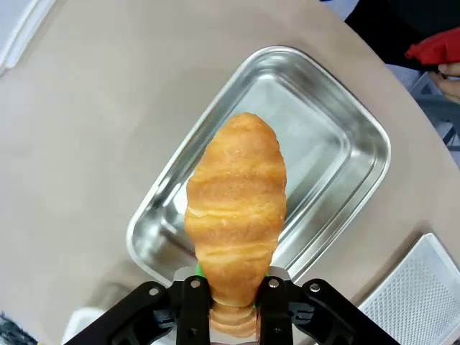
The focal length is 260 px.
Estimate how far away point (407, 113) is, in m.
0.208
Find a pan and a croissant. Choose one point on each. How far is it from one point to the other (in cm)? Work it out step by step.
Pan: at (323, 159), depth ≈ 21.5 cm
Croissant: at (236, 202), depth ≈ 10.3 cm
Difference in the image plane ≈ 8.2 cm
Depth difference = 21.5 - 10.3 = 11.2 cm
Straight-line distance = sqrt(difference in the image plane^2 + depth difference^2) = sqrt(8.2^2 + 11.2^2) = 13.9 cm
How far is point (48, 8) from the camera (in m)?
0.173
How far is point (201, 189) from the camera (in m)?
0.107
